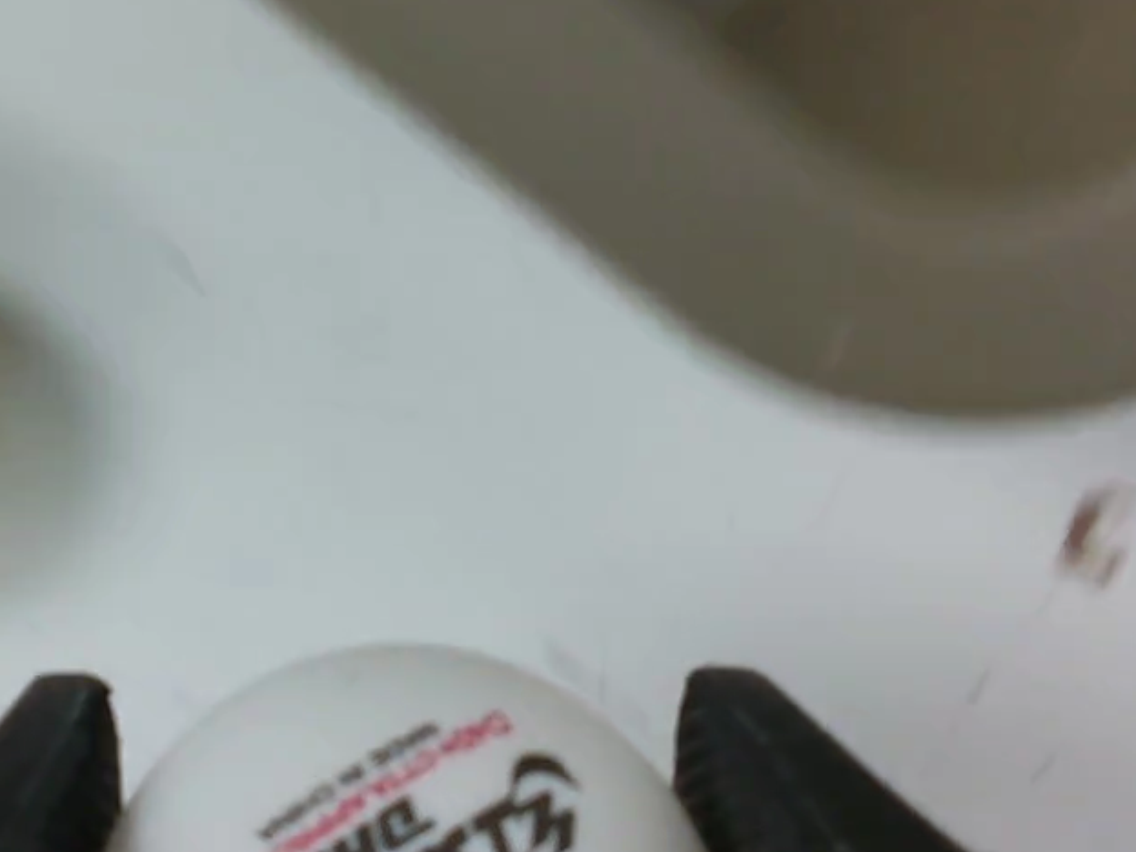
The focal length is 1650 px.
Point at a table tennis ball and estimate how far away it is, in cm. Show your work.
Location: (403, 834)
Endpoints: (121, 821), (687, 821)
Span in the image = 687 - 121 = 566 px
Real span: about 3.4 cm
Distance from the camera = focal length * real span / span in the image = 1650 * 3.4 / 566 = 9.9 cm
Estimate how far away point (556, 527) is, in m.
0.194
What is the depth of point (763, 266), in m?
0.101
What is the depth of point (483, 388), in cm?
19.1
